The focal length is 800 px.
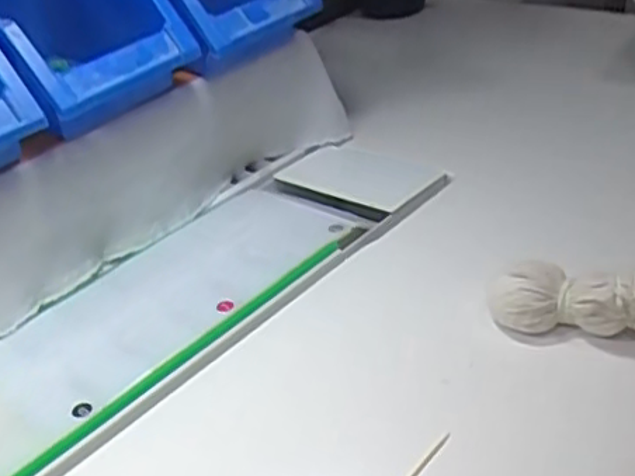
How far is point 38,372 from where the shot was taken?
1.579 feet

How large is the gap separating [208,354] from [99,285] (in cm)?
12.4

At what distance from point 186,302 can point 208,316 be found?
2.1cm

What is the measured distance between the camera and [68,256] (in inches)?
22.24

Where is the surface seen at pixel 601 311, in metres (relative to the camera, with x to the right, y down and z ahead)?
(0.161, 0.041, 0.447)

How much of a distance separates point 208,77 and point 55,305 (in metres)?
0.209

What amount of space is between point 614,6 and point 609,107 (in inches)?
8.47

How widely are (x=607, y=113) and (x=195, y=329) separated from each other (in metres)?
0.584

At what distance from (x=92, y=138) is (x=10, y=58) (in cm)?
7.5

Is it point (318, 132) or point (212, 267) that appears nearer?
point (212, 267)

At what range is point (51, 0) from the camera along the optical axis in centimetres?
65.1

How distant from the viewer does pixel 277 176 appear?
2.300ft

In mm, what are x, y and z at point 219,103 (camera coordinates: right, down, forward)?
(-78, -107, 643)

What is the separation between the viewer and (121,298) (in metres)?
0.543

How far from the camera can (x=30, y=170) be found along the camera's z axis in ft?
1.734

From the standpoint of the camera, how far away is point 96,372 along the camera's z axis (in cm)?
47.7

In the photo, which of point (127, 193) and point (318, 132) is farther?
point (318, 132)

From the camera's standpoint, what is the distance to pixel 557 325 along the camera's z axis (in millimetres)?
474

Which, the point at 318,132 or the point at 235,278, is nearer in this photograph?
the point at 235,278

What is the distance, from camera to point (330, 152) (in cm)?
75.4

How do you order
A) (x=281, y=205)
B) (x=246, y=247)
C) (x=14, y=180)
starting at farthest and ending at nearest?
(x=281, y=205) → (x=246, y=247) → (x=14, y=180)

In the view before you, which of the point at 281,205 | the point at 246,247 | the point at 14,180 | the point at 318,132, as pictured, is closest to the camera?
the point at 14,180

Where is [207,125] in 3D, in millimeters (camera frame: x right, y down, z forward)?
(-88, -89, 645)
